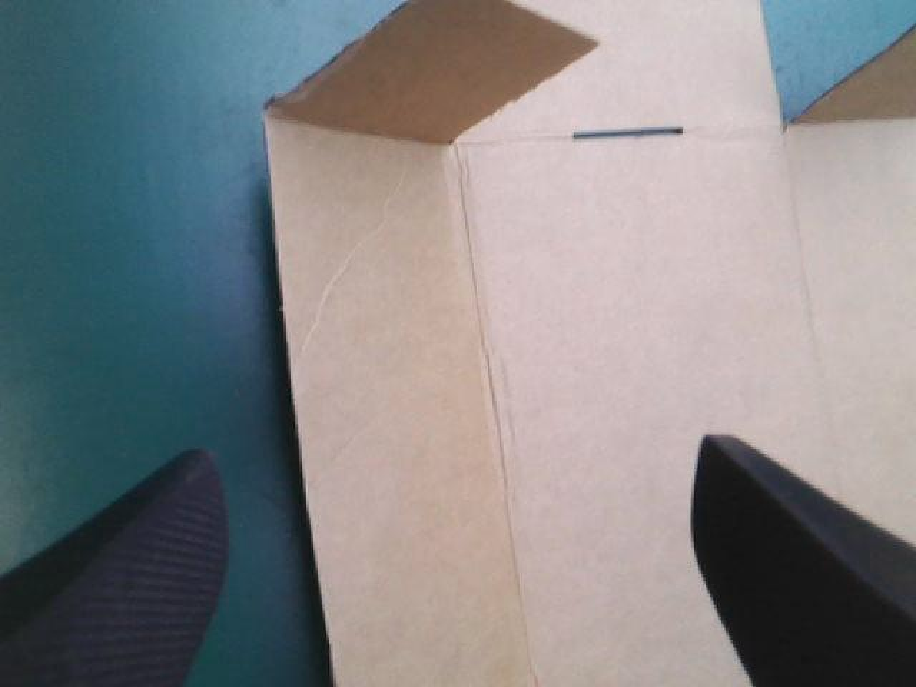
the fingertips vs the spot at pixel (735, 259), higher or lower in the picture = Lower.
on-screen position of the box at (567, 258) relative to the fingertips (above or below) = Above.
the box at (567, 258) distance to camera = 32.3 centimetres.
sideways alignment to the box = 5.3 centimetres to the right.
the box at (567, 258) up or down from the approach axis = Down.
